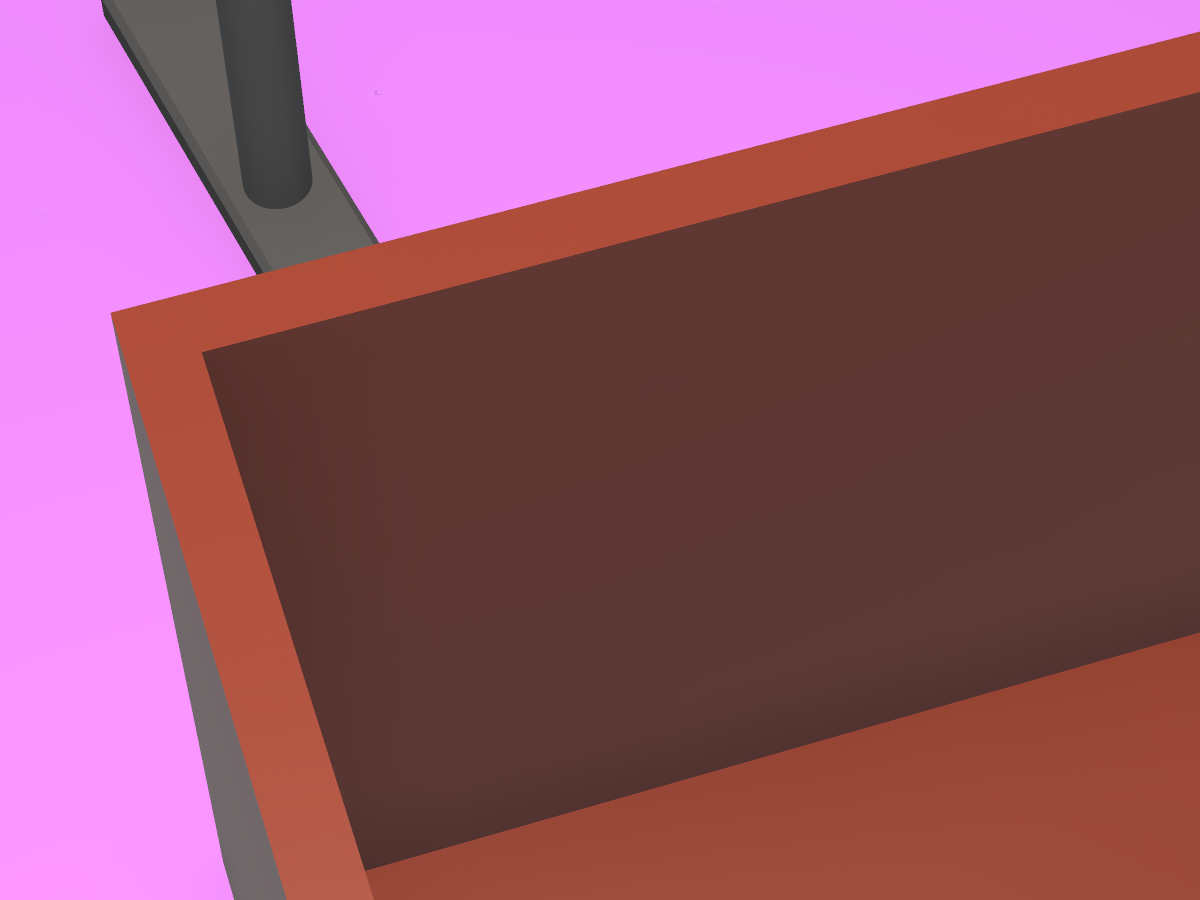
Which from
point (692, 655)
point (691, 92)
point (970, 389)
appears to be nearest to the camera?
point (970, 389)

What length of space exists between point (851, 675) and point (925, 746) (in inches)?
1.31

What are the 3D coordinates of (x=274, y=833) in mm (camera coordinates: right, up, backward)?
(-54, -64, -619)

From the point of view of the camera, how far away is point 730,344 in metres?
0.72

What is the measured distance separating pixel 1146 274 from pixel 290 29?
24.7 centimetres

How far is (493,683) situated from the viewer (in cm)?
80.5

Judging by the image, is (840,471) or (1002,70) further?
(1002,70)

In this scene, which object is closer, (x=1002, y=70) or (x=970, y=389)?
(x=970, y=389)

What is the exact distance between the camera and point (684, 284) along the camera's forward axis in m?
0.70

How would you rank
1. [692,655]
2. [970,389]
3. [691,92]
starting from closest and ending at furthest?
1. [970,389]
2. [692,655]
3. [691,92]

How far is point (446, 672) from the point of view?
2.606 ft

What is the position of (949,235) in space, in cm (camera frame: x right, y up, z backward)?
(6.7, 4.1, -71.7)

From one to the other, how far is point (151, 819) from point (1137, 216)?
0.28 metres

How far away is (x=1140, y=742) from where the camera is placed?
0.87 metres

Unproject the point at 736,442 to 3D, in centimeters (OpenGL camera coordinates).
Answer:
(2.8, 0.2, -75.5)

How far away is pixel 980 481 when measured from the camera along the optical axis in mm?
799

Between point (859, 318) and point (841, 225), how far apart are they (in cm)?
3.3

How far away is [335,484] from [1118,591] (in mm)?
221

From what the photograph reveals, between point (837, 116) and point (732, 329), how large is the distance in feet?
0.89

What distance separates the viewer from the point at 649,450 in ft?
2.45

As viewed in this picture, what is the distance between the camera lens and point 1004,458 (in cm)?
79.4

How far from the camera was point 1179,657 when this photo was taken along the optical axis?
2.908 ft

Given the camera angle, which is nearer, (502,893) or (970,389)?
(970,389)
